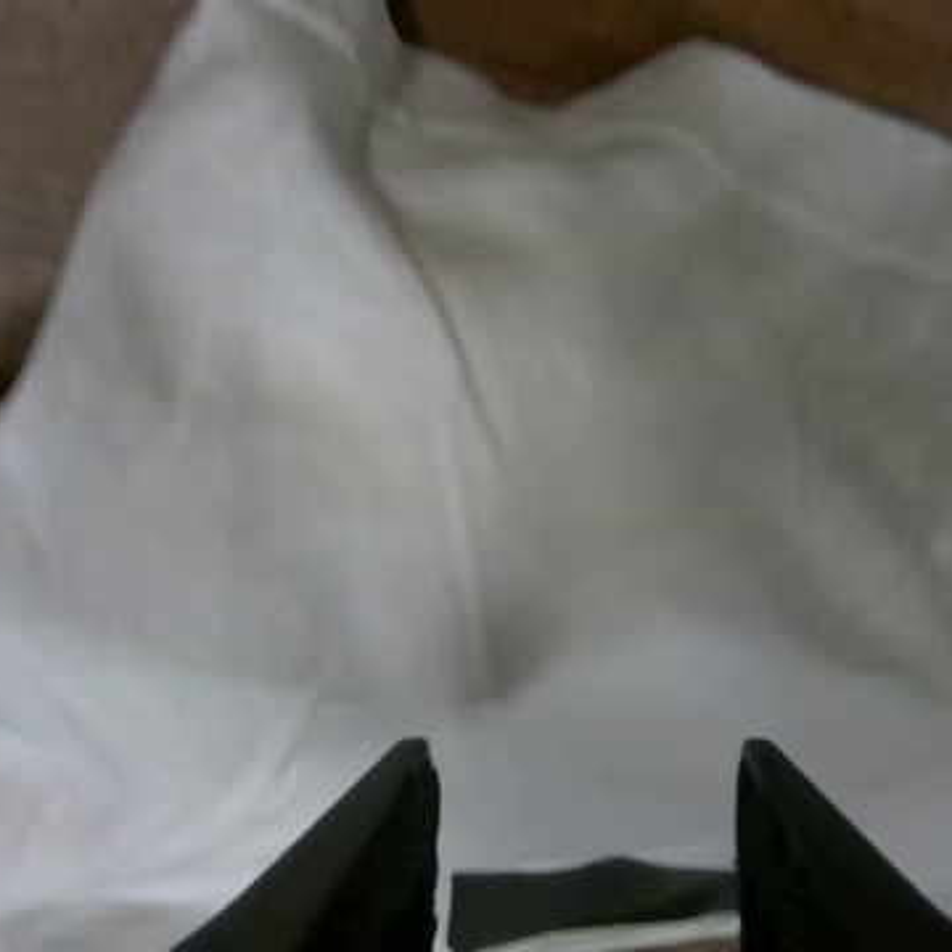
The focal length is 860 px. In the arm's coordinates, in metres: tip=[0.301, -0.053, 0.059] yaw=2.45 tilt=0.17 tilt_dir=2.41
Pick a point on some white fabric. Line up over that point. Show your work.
White fabric: at (572, 435)
Spot straight below the gripper: (527, 502)
Offset right in the image ≈ 0.008 m
Offset up in the image ≈ 0.014 m
Image right, in the arm's axes = (cos(yaw), sin(yaw)) = (cos(2.45), sin(2.45)) = (-0.770, 0.638)
Image up, in the arm's axes = (-sin(yaw), cos(yaw)) = (-0.638, -0.770)
Move = offset right · image right + offset up · image up = 0.008 · (-0.770, 0.638) + 0.014 · (-0.638, -0.770) = (-0.015, -0.006) m
Target = tip + move = (0.301, -0.053) + (-0.015, -0.006) = (0.286, -0.059) m
Distance to move = √((-0.015)² + (-0.006)²) = 0.016 m
Lined up already (within 0.02 m)? 0.016 < 0.02, so yes
